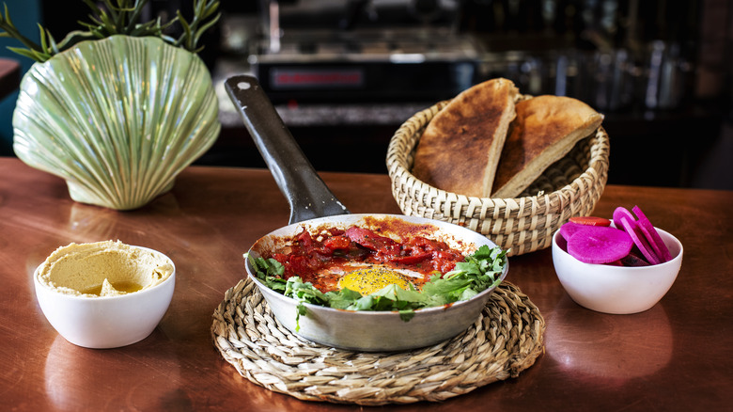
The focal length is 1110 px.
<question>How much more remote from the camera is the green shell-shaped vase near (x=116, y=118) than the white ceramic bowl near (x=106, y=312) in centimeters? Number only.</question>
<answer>27.1</answer>
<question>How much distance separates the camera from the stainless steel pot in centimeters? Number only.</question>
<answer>99.7</answer>
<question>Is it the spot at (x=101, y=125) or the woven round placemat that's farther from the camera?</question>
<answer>spot at (x=101, y=125)</answer>
